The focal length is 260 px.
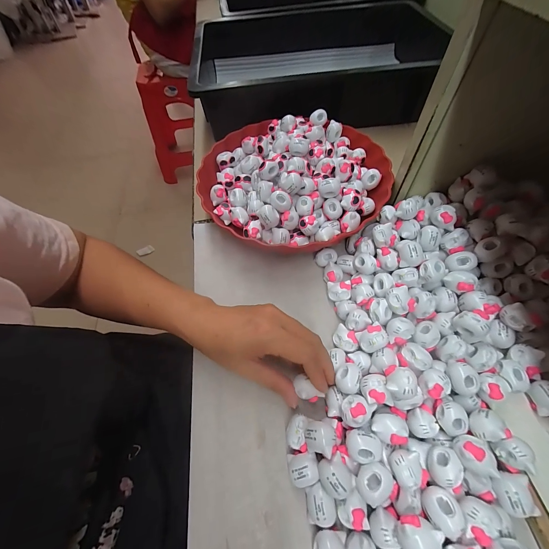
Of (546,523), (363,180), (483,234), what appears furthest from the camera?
(363,180)

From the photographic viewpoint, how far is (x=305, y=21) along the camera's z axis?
1.746 feet

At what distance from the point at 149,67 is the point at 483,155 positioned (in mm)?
1474

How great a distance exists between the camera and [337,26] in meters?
0.54

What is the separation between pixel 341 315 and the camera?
0.27 metres

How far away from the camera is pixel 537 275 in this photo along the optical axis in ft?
0.77

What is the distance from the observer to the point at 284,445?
0.720 ft

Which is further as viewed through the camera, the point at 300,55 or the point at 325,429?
the point at 300,55

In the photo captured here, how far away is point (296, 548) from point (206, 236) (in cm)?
31.0

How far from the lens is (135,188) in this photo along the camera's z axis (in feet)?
6.68

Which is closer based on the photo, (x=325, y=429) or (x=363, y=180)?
(x=325, y=429)

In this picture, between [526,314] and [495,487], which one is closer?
[495,487]

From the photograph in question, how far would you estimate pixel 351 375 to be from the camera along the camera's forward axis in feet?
0.71

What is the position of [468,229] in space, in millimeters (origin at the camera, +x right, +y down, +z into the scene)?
(192, -44, 256)

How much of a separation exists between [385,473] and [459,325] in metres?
0.13

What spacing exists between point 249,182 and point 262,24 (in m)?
0.42

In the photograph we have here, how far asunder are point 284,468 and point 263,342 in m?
0.11

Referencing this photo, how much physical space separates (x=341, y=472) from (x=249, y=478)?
76 mm

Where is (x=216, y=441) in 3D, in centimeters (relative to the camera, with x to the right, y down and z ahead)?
(-4.9, 14.2, 22.0)

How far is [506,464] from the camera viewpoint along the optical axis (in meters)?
0.19

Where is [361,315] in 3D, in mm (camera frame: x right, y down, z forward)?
(82, 39, 243)

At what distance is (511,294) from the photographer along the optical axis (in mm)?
243

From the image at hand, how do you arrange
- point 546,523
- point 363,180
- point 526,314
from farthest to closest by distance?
point 363,180
point 526,314
point 546,523
